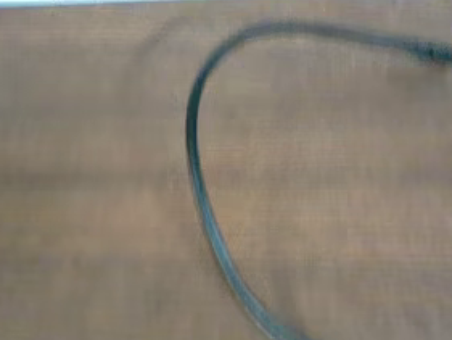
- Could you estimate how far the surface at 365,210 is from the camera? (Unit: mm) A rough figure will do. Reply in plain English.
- The camera's distance to the surface at 365,210 comes out to 254 millimetres.
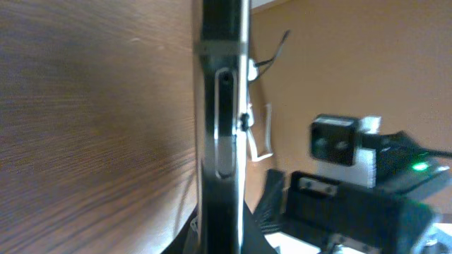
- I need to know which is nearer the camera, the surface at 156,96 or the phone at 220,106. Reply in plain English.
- For the surface at 156,96 versus the phone at 220,106, closer to the camera is the phone at 220,106.
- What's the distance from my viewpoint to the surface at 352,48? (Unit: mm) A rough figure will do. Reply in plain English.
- The surface at 352,48 sits 733 millimetres from the camera.
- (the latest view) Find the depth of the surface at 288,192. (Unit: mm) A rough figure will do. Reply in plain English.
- The distance between the lens and the surface at 288,192 is 235 millimetres.
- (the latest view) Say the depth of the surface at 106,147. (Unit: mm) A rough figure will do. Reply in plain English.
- Relative to the camera, the surface at 106,147 sits at a depth of 194 millimetres.
